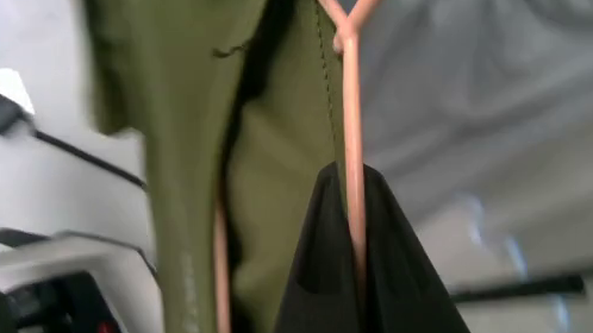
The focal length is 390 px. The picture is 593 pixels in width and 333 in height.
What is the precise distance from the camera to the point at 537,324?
1.23 metres

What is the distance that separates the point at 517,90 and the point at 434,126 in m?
0.13

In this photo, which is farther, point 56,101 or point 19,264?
point 56,101

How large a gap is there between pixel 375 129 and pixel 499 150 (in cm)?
20.3

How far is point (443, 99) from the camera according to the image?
0.55 m

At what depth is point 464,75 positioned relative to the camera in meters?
0.50

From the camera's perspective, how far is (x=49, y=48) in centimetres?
122.9

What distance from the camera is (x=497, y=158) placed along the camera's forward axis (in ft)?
2.04

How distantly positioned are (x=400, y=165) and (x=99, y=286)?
25.40 inches

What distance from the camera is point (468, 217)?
4.301 ft

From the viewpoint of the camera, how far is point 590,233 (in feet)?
3.30

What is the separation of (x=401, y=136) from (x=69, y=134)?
3.159 ft

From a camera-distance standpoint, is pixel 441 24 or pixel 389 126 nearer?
pixel 441 24

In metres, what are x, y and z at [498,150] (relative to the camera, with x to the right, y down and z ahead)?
(0.327, -0.027, 0.605)

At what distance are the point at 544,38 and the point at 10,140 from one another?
126.3 cm

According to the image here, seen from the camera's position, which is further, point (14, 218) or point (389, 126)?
point (14, 218)

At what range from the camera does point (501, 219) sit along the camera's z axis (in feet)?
4.08

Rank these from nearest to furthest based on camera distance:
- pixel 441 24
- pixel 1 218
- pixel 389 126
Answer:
pixel 441 24 → pixel 389 126 → pixel 1 218

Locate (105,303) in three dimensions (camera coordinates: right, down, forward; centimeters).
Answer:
(-37.9, 27.3, 76.5)

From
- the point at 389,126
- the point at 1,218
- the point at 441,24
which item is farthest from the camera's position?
the point at 1,218

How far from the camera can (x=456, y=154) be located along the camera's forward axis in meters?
0.65

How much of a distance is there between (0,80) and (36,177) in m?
0.33

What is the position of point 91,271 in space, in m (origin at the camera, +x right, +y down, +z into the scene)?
(-0.415, 0.213, 0.782)
